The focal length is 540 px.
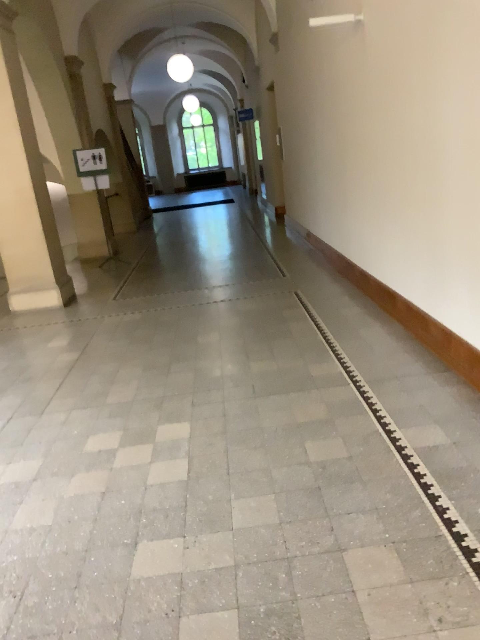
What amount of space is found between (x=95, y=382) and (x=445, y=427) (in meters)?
2.40

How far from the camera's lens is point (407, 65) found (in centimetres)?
353

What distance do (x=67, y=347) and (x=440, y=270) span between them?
3.16m

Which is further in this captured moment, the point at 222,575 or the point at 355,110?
the point at 355,110

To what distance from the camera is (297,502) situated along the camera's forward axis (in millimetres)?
2305

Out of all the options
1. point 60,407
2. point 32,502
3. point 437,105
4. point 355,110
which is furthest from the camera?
point 355,110

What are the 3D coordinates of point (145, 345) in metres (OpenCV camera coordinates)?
(-0.79, 0.27, 4.55)

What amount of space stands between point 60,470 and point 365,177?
3507 millimetres

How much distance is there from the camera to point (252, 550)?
2.06 metres

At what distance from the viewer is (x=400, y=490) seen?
2.31 m

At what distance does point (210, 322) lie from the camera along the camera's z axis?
16.1 feet

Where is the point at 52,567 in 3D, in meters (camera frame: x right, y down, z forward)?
(-0.73, 1.00, 2.11)

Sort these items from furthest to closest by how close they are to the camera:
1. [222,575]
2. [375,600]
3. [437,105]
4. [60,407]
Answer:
1. [60,407]
2. [437,105]
3. [222,575]
4. [375,600]

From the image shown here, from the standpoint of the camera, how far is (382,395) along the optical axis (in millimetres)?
3143

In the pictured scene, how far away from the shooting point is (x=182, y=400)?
3.44 metres

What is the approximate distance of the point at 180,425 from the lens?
312 cm

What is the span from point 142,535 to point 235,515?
15.4 inches

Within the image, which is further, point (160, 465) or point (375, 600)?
point (160, 465)

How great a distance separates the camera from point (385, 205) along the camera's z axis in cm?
435

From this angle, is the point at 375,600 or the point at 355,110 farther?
the point at 355,110

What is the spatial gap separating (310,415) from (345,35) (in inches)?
143

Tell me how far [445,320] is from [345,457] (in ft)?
4.29

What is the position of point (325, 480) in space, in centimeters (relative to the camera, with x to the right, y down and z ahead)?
(39, 76, 244)
